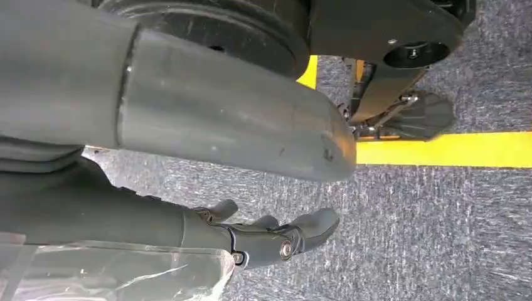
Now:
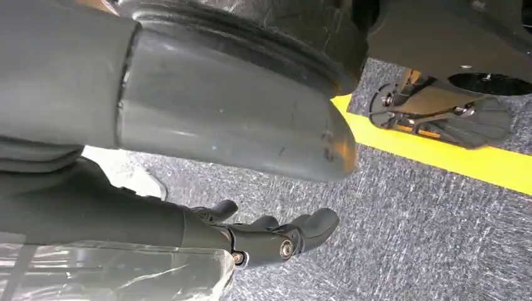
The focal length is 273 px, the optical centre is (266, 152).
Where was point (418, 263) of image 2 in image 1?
[420, 262]
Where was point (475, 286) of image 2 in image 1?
[479, 267]
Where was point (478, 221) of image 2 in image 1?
[458, 203]
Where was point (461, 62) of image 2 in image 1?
[387, 36]
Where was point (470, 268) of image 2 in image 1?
[468, 251]
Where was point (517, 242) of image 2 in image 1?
[497, 212]
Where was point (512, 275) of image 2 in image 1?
[505, 245]
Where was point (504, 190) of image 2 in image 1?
[469, 169]
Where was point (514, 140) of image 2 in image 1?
[460, 124]
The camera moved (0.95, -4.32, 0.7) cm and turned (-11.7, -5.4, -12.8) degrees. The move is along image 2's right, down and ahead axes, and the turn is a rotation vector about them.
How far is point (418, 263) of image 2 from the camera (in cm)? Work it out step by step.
Match in image 1: (420, 262)
Lens distortion: small
Without the rotation = (420, 262) rotated by (11.7, 5.4, 12.8) degrees = (421, 239)
Shift in y = 239 - 263 = -24 px
Pixels from centre = 239 - 152 = 87 px
Depth = (focal length · move down - pixels from centre · move ahead) / shift = (273 · (-4.32) - 87 · 0.7) / (-24) = (-1179.36 - 60.9) / (-24) = -1240.26 / (-24) = 51.7 cm
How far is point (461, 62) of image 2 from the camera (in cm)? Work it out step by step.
Match in image 1: (387, 36)
Lens distortion: small
Without the rotation = (387, 36) rotated by (11.7, 5.4, 12.8) degrees = (469, -6)
Shift in y = -6 - 62 = -68 px
Pixels from centre = -6 - 152 = -158 px
Depth = (focal length · move down - pixels from centre · move ahead) / shift = (273 · (-4.32) - (-158) · 0.7) / (-68) = (-1179.36 - (-110.6)) / (-68) = -1068.76 / (-68) = 15.7 cm
